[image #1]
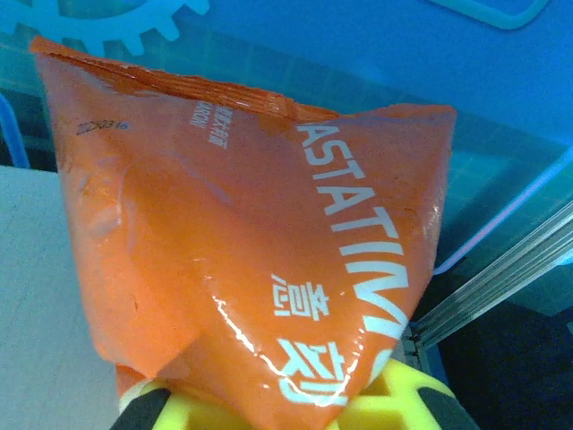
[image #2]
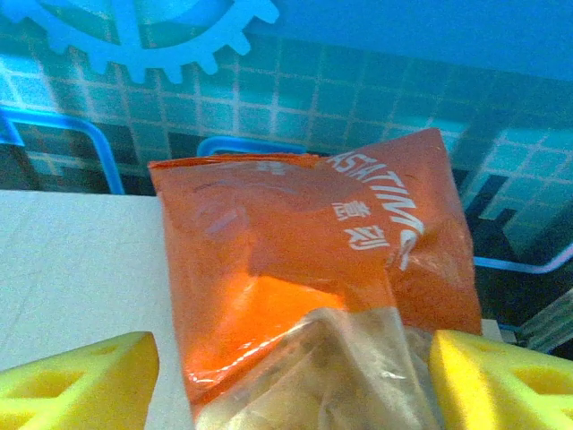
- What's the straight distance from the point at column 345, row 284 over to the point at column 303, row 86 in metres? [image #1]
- 0.301 m
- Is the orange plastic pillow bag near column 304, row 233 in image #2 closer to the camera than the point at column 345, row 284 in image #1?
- No
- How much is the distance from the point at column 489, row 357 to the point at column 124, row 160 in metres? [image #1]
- 0.617 m
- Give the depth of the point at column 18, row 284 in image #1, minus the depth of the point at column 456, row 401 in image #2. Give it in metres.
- 0.087 m
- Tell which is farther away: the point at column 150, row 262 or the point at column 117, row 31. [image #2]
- The point at column 117, row 31
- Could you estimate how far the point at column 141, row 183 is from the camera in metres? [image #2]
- 0.426 m
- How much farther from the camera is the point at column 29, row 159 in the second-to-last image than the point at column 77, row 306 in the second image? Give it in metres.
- 0.222 m
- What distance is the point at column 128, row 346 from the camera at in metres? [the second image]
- 0.080 m
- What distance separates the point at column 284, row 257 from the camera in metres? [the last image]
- 0.128 m
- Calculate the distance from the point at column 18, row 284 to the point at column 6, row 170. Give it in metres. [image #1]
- 0.083 m
